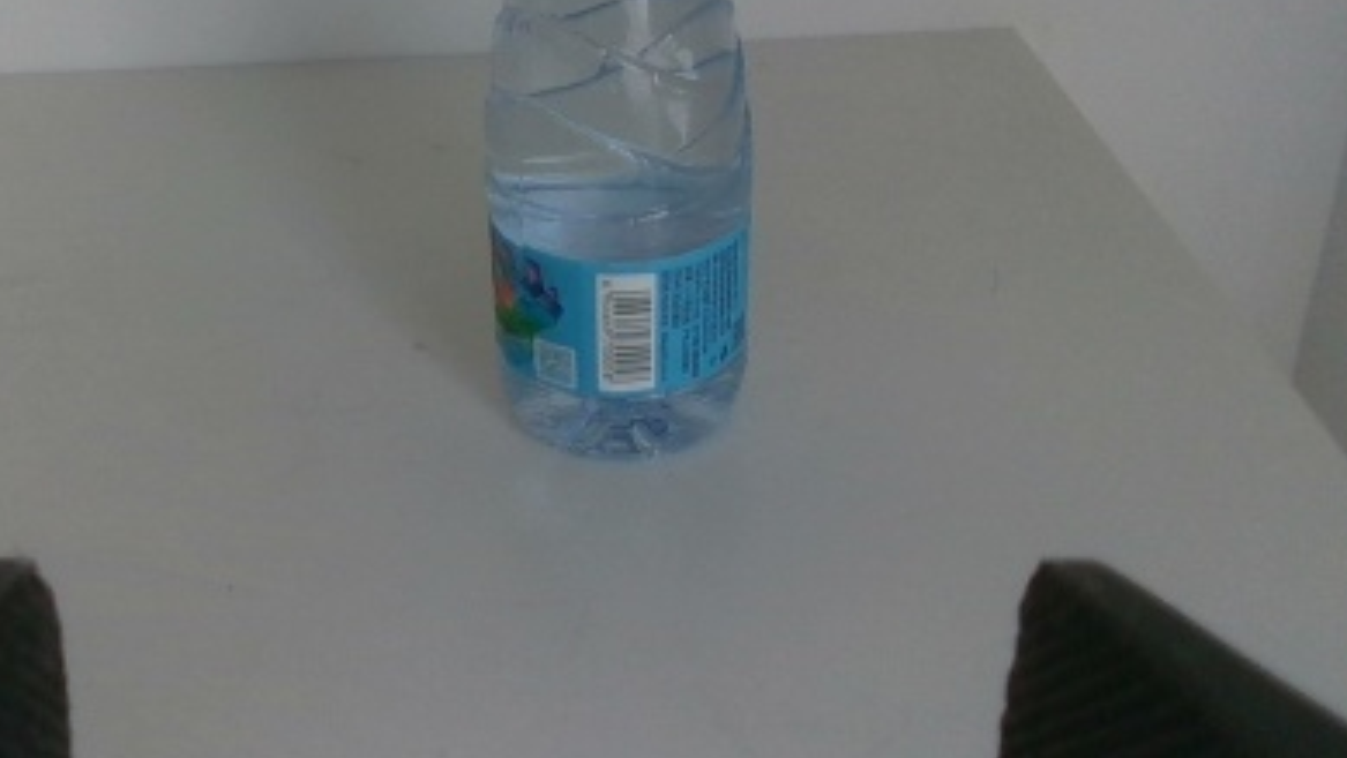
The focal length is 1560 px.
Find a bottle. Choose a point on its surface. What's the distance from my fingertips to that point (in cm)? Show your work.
Where the fingertips would meet: pixel (542, 661), depth ≈ 11.9 cm
Bottle: pixel (614, 84), depth ≈ 35.1 cm
Ahead = object depth − fingertip depth = 35.1 − 11.9 = 23.2 cm
Right of the fingertips ≈ 2.9 cm
Down from the fingertips ≈ -6.7 cm
Straight-line distance = √(ahead² + right² + down²) = √(23.2² + 2.9² + (-6.7)²) = 24.3 cm
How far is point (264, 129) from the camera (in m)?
0.597
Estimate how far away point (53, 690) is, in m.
0.115
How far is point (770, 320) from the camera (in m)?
0.456
